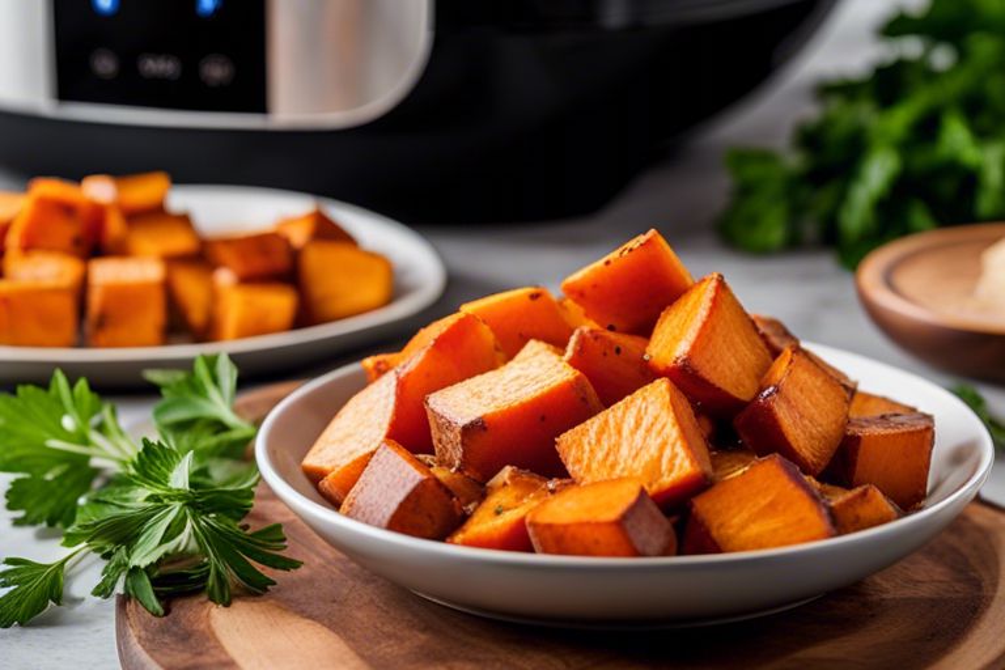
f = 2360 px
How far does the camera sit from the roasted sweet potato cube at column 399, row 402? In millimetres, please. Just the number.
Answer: 659
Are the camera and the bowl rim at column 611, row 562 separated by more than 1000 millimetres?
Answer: No.
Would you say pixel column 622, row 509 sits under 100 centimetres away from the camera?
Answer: Yes.
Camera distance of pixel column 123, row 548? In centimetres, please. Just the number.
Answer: 66.0
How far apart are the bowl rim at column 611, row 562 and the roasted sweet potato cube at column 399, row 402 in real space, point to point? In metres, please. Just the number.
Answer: 0.105
